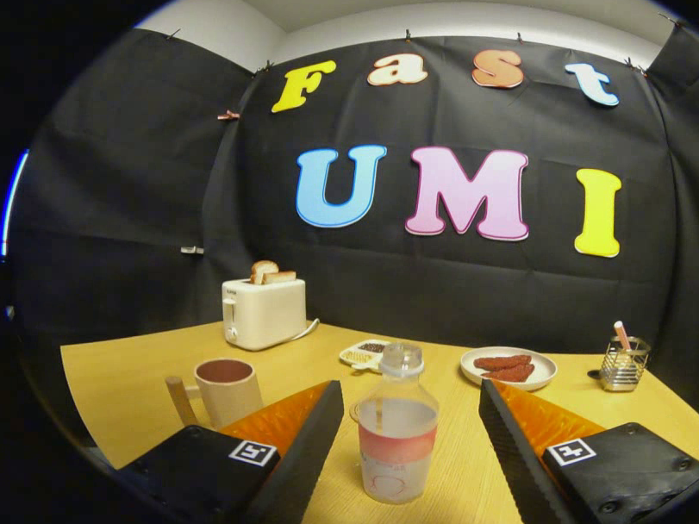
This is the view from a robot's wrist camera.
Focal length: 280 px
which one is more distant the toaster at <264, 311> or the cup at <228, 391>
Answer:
The toaster.
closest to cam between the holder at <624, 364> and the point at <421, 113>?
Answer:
The holder at <624, 364>.
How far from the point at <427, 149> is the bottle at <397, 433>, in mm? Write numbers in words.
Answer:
Eight hundred thirteen millimetres.
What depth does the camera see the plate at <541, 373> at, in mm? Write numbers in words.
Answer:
Four hundred fourteen millimetres.
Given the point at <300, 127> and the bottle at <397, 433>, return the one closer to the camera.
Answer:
The bottle at <397, 433>.
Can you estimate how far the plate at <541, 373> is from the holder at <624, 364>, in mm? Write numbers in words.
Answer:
One hundred seventy-four millimetres.
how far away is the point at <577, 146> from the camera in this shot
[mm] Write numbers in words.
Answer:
Five hundred sixty-four millimetres.
